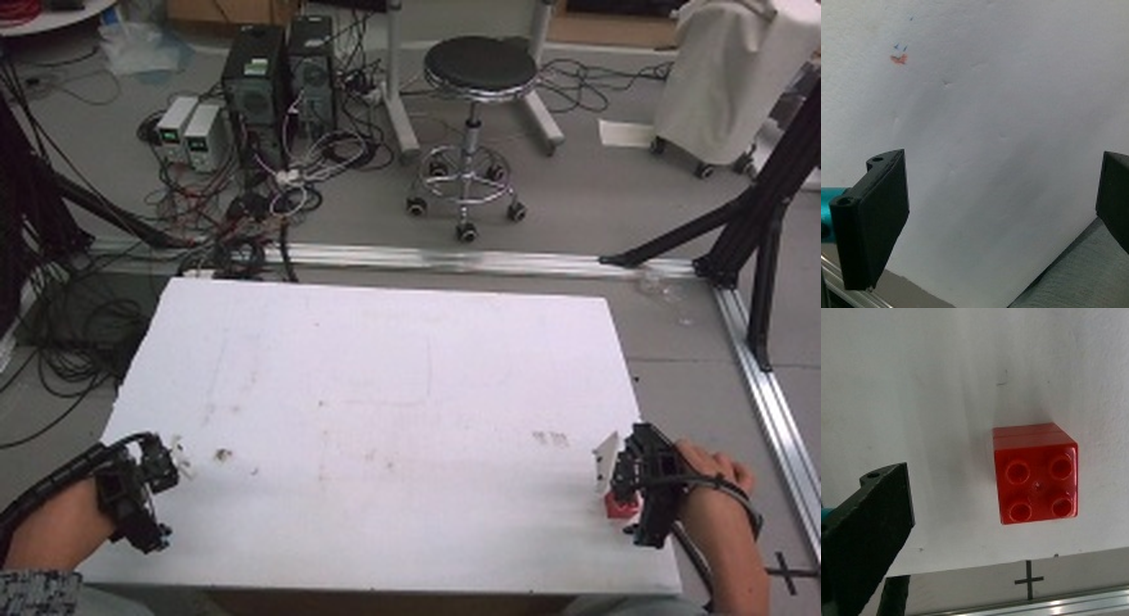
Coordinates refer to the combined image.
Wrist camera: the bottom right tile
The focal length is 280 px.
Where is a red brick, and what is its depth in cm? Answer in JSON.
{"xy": [1036, 474], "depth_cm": 10.4}
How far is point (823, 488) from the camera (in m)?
0.135
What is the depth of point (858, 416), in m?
0.127
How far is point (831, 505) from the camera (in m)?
0.139
